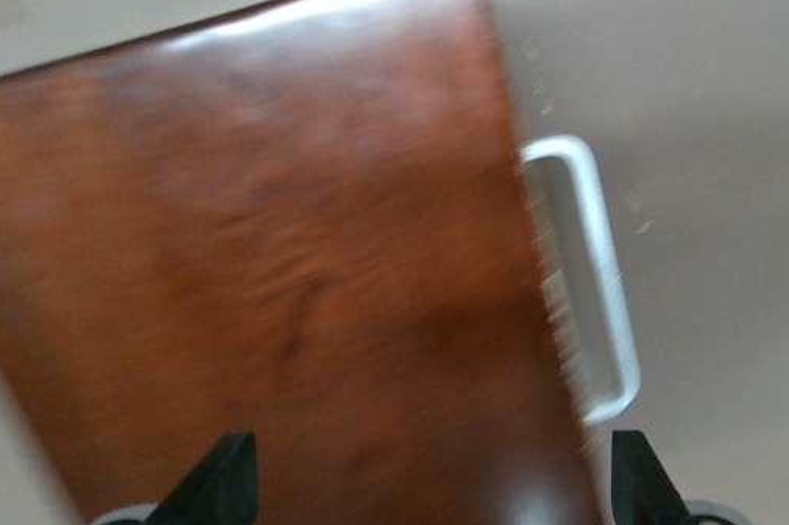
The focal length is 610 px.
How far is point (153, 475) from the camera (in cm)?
28.9
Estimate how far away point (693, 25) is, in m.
0.442
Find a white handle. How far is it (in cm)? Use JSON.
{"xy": [608, 264], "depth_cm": 48.9}
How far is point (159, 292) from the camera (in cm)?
26.4
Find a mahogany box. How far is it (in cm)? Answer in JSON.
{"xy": [283, 257], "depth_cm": 26.1}
